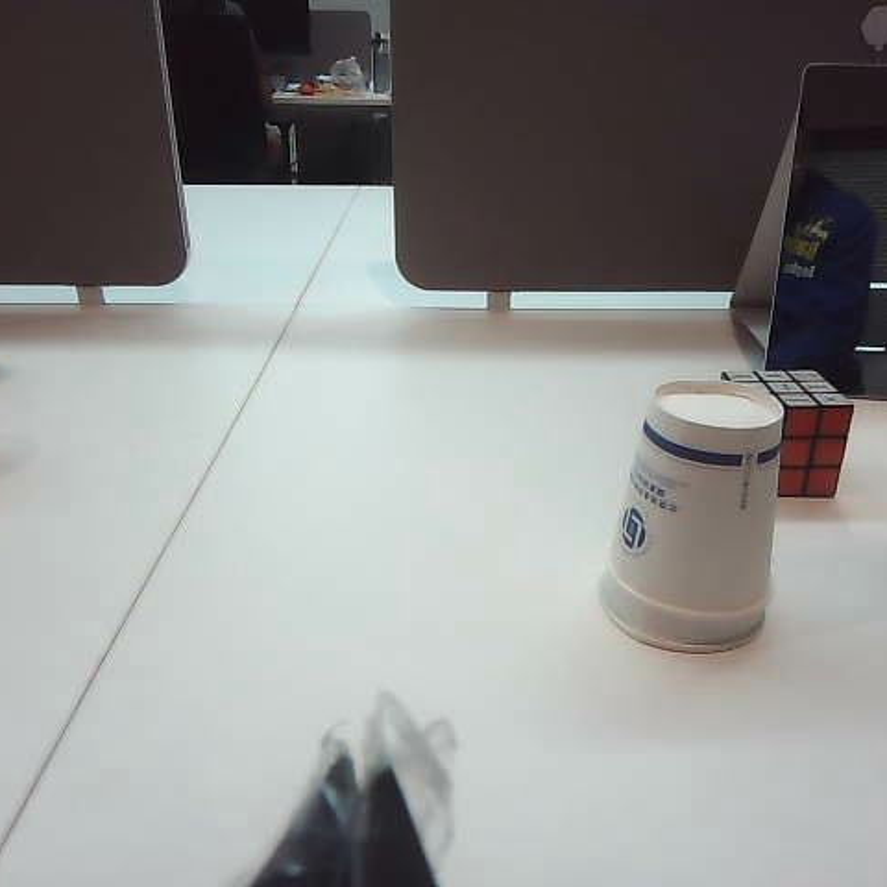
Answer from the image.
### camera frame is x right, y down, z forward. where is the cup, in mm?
(102, 28, 342)

